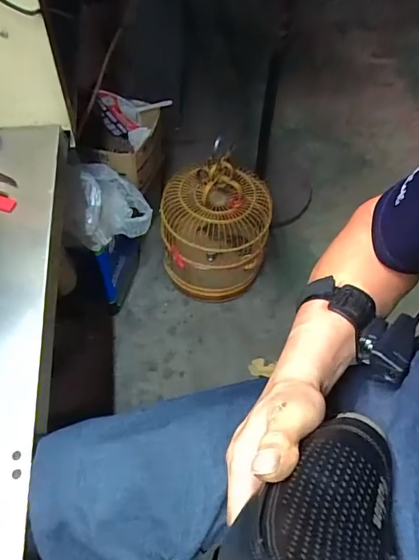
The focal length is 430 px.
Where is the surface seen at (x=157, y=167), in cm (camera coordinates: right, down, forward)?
(-16.8, -36.2, 138.8)

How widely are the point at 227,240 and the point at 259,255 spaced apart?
0.598 ft

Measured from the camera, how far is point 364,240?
41.5 cm

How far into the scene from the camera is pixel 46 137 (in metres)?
0.80

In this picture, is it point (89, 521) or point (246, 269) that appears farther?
point (246, 269)

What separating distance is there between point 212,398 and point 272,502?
10.39 inches

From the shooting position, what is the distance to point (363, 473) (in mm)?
259

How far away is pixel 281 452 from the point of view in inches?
10.06

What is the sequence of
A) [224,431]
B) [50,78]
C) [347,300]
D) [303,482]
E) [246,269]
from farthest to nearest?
[246,269]
[50,78]
[224,431]
[347,300]
[303,482]

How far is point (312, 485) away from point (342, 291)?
195mm

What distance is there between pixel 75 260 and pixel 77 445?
0.84 metres

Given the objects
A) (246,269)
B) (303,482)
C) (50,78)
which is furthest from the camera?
(246,269)

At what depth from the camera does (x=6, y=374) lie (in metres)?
0.54

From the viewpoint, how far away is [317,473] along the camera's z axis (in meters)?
0.25

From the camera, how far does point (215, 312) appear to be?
1.48 meters

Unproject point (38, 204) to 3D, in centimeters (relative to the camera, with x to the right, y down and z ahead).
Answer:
(-27.8, -12.2, 70.3)

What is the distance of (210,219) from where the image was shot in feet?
4.15

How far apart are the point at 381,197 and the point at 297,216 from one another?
1360mm

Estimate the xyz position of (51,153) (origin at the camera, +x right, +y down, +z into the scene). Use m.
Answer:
(-0.282, -0.226, 0.773)

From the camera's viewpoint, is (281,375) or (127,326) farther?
(127,326)

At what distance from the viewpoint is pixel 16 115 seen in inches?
34.04

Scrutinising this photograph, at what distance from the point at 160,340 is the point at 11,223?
0.80 metres

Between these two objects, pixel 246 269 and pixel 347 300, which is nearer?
pixel 347 300
